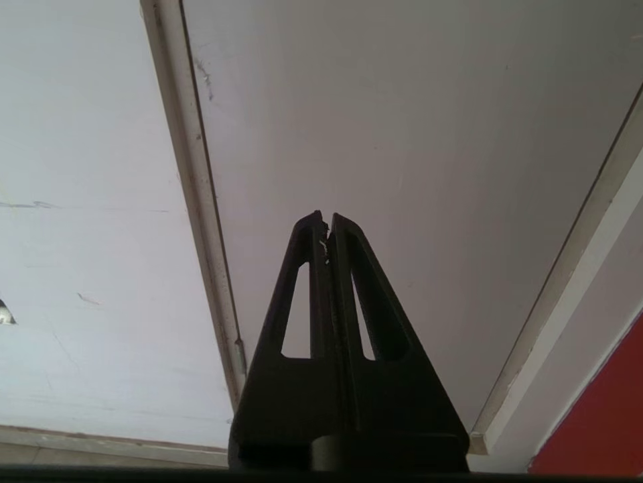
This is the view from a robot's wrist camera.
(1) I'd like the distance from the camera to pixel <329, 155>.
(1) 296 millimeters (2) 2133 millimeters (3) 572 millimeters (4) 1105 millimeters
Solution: 3
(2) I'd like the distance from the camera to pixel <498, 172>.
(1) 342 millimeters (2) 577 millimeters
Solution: 2
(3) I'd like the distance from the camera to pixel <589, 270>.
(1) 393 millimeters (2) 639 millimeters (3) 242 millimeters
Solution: 2
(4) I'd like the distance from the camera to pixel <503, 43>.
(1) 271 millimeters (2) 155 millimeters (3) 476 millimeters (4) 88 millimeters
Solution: 3
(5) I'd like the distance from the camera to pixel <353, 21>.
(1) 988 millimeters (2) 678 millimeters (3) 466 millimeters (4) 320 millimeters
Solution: 3
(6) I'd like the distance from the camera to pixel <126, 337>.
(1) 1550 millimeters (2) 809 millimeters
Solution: 2
